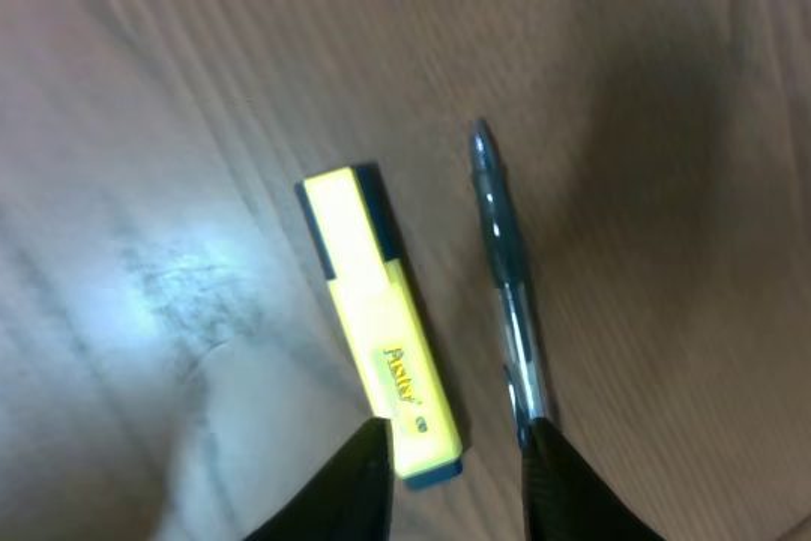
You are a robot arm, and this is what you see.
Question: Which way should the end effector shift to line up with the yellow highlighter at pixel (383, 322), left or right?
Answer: Left

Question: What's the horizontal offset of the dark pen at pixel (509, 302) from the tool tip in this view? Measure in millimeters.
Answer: Right 21 millimeters

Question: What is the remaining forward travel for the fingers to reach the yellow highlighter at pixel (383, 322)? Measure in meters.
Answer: 0.069 meters

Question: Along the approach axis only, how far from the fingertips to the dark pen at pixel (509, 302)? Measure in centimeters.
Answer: 8.6 centimeters

